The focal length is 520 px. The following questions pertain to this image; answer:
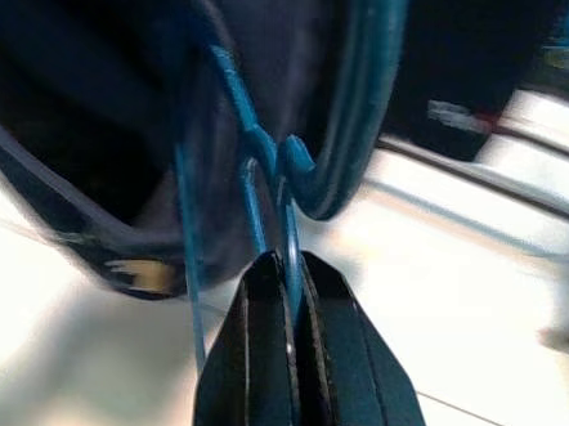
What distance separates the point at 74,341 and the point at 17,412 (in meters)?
0.126

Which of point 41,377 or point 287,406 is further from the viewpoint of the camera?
point 41,377

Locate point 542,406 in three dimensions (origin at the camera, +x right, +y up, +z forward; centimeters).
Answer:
(39.7, -29.8, 84.9)

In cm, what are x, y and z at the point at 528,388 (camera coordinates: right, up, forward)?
(38.0, -27.3, 85.6)

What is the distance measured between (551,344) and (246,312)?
3.058 ft

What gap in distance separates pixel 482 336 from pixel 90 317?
632 mm

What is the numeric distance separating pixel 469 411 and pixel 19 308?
2.363 feet

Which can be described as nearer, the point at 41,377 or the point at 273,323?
the point at 273,323

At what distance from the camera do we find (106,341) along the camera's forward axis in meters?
0.817

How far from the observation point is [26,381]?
77.9cm

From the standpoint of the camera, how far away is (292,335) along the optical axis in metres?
0.079

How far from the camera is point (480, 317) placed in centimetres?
88.7

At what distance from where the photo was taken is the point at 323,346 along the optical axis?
0.248 feet

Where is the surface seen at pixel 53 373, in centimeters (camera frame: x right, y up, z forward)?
(-35.7, -24.9, 78.9)

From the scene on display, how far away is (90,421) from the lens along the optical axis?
776 mm

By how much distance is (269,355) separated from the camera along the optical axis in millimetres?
73

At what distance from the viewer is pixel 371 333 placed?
3.18 inches

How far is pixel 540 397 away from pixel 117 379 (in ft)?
2.157

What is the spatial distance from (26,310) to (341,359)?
85.6 centimetres

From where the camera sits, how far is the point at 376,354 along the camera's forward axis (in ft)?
0.255
